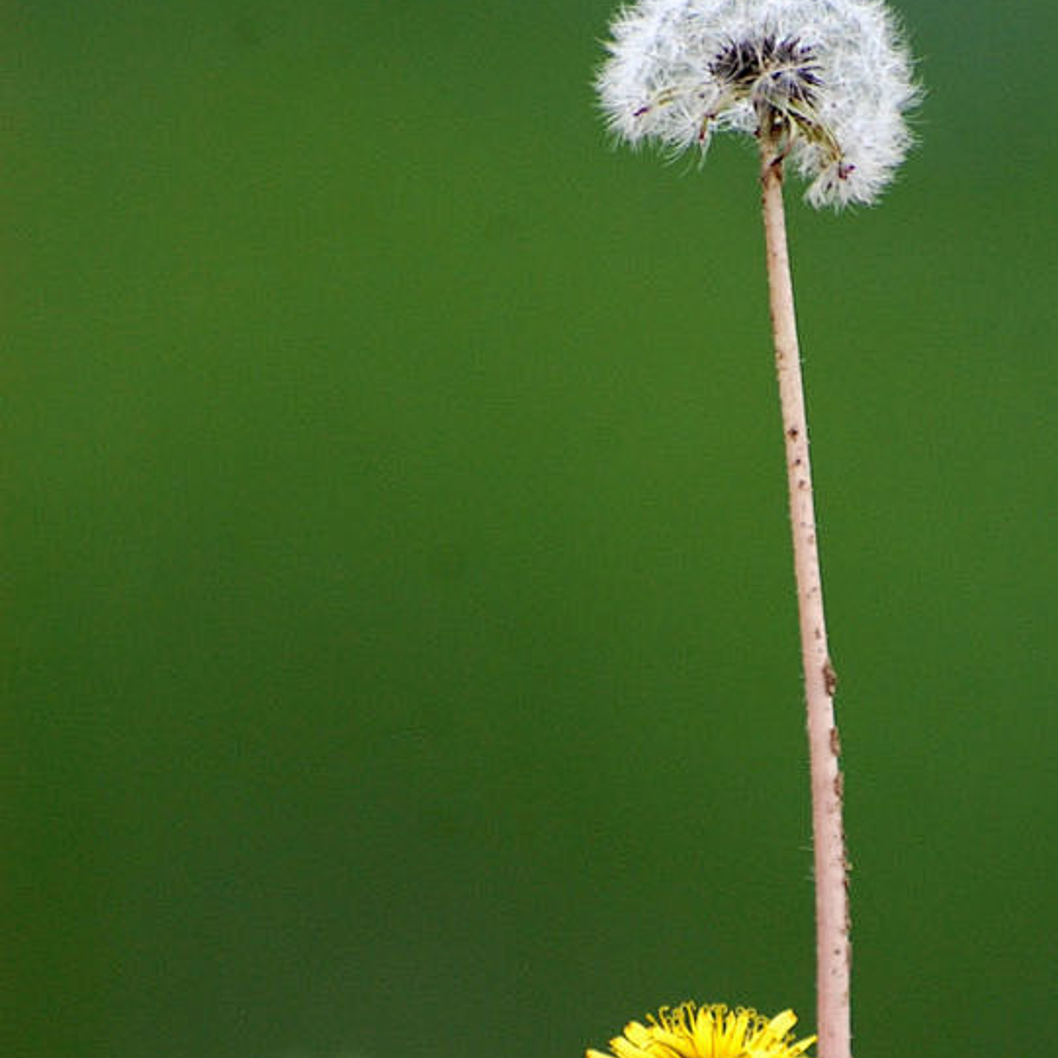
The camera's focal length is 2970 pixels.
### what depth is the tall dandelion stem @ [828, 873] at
35.9 centimeters

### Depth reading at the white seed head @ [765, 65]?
40.5 centimeters

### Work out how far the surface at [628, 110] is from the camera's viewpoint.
42.1 centimeters

